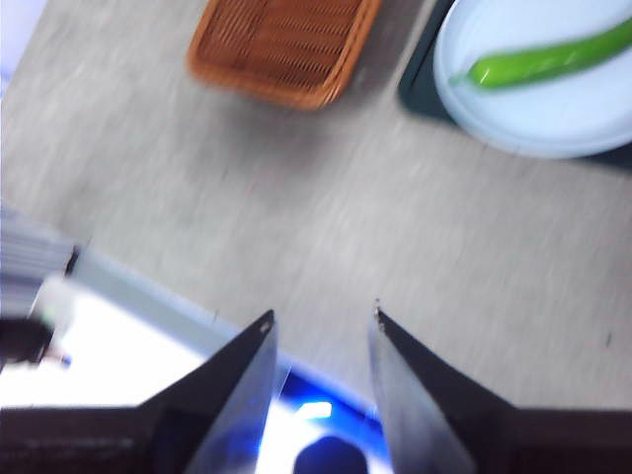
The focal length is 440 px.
Operator: What distance separates pixel column 260, row 260 from the camera?
1) 17.9 in
2) 4.5 in
3) 9.0 in
Robot: 1)
Operator: Next: pixel column 261, row 104 or pixel column 425, row 297, which is closer to the camera?
1) pixel column 425, row 297
2) pixel column 261, row 104
Robot: 1)
Operator: Depth of pixel column 283, row 278 from the viewer?
1) 8.4 in
2) 17.3 in
3) 35.7 in
4) 73.5 in
Robot: 2)
